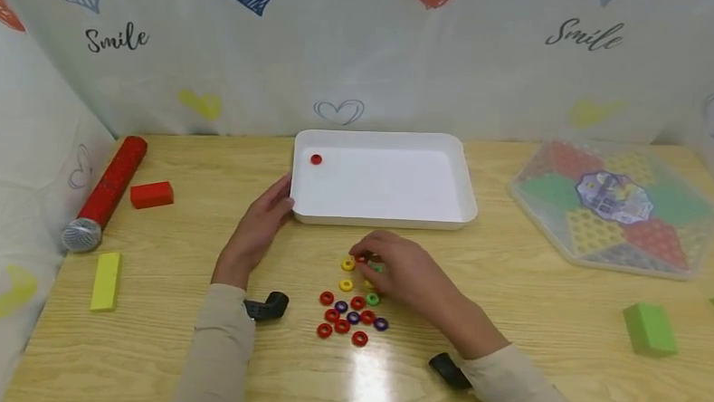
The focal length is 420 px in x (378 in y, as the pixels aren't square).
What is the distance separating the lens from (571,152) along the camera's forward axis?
0.763 meters

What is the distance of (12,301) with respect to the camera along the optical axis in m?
0.447

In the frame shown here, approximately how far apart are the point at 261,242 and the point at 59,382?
303 mm

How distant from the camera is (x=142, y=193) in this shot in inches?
24.12

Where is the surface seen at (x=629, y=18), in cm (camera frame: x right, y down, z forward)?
(32.4, -24.6, 56.0)

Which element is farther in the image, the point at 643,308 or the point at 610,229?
the point at 610,229

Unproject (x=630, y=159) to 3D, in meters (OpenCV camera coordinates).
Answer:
(0.439, -0.077, 0.768)

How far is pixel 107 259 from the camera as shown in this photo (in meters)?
0.546

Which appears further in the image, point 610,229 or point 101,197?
point 610,229

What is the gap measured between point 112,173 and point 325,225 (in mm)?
347

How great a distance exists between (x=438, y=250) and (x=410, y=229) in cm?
5.1

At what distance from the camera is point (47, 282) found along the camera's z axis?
0.517m

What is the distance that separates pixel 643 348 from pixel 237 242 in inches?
20.25

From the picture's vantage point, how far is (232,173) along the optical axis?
0.681 m

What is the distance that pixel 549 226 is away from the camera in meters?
0.672

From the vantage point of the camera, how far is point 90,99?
2.016 feet

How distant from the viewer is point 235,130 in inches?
28.63

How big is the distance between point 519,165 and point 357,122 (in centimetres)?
27.7

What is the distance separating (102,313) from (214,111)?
38.2 cm

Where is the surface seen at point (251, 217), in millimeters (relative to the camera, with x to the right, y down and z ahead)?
(-140, 24, 546)
